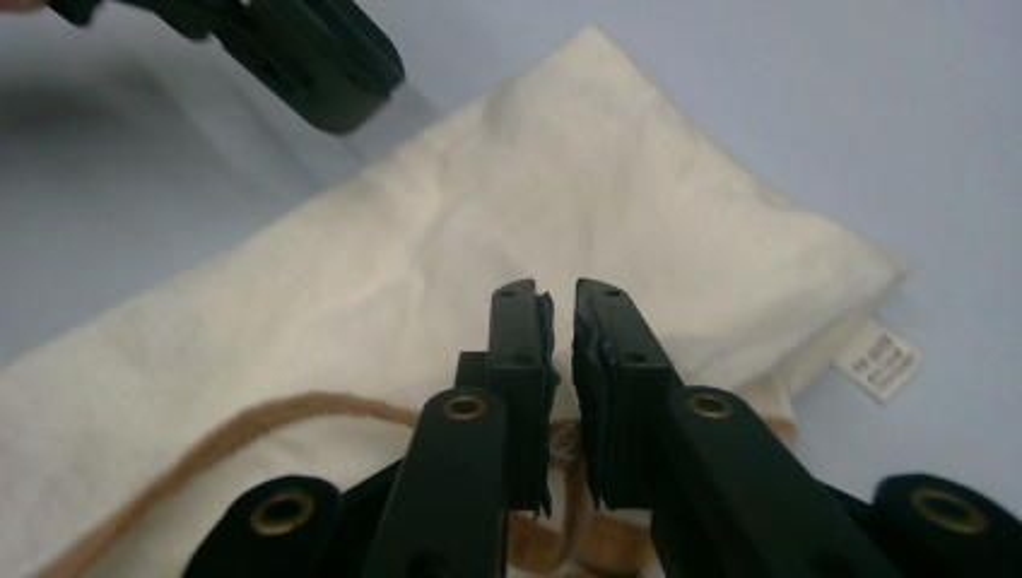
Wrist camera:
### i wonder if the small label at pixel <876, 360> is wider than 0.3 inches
yes

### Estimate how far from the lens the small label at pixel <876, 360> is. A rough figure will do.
I'd estimate 14 centimetres.

